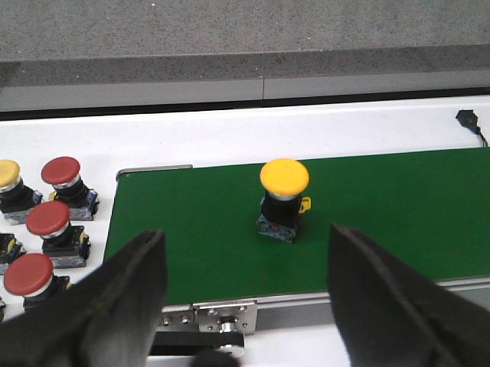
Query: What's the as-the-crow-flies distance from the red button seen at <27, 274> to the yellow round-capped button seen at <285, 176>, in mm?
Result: 225 mm
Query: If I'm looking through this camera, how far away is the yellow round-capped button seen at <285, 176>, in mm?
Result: 290 mm
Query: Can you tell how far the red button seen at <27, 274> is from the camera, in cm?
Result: 31.0 cm
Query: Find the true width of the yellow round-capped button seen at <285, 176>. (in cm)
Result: 3.7 cm
